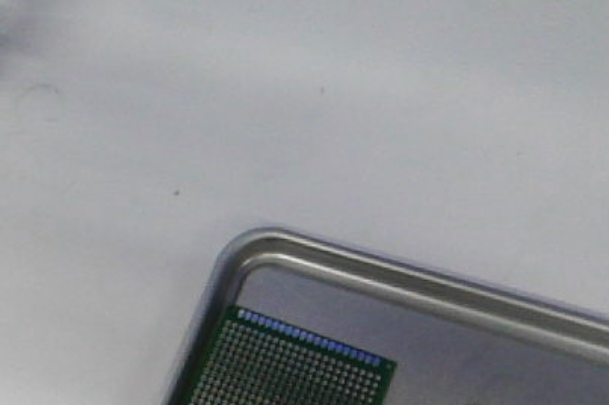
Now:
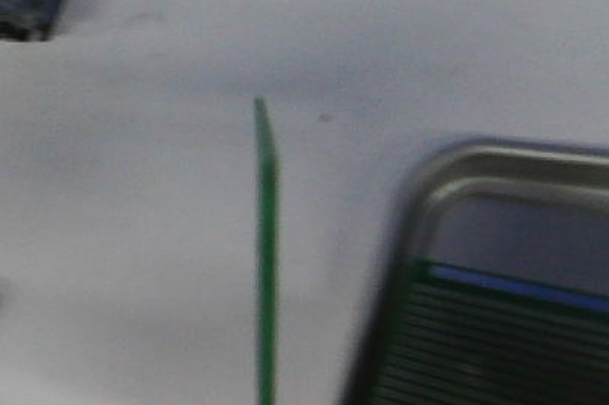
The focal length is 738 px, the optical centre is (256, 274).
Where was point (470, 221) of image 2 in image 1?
[267, 282]
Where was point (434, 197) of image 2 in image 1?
[245, 262]
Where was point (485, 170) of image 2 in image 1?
[280, 249]
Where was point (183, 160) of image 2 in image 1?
[67, 206]
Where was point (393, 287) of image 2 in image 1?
[211, 321]
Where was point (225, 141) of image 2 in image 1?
[102, 196]
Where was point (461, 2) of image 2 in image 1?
[281, 128]
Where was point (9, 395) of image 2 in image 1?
out of view
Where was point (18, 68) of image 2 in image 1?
out of view
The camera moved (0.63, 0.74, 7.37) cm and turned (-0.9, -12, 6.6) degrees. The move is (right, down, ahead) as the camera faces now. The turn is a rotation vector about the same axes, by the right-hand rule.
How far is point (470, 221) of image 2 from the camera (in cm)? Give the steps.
Same point in image 1: (267, 282)
Lens distortion: small
Corrected for the turn = (267, 282) rotated by (0.9, 12, -6.6) degrees = (424, 260)
Disparity in x = 424 − 470 = -46 px
Pixels from centre = 424 − 256 = 168 px
Depth = (focal length × move right − pixels from centre × move ahead) / disparity = (738 × 0.63 − 168 × 7.37) / (-46) = (464.94 − 1238.16) / (-46) = -773.22 / (-46) = 16.8 cm
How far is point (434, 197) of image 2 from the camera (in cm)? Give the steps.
Same point in image 1: (245, 262)
Lens distortion: small
Corrected for the turn = (245, 262) rotated by (0.9, 12, -6.6) degrees = (399, 242)
Disparity in y = 242 − 197 = 45 px
Pixels from centre = 242 − 274 = -32 px
Depth = (focal length × move down − pixels from centre × move ahead) / disparity = (738 × 0.74 − (-32) × 7.37) / 45 = (546.12 − (-235.84)) / 45 = 781.96 / 45 = 17.4 cm
